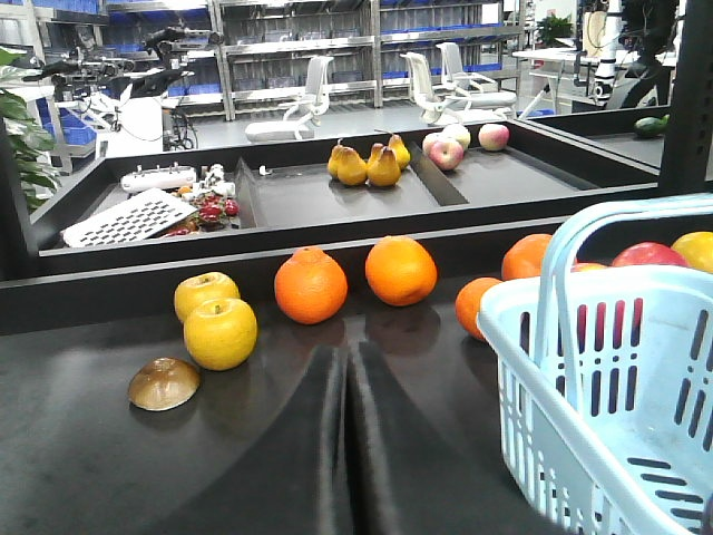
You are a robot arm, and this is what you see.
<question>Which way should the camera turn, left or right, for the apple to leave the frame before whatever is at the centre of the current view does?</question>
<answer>left</answer>
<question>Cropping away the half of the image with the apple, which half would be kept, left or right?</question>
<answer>left</answer>
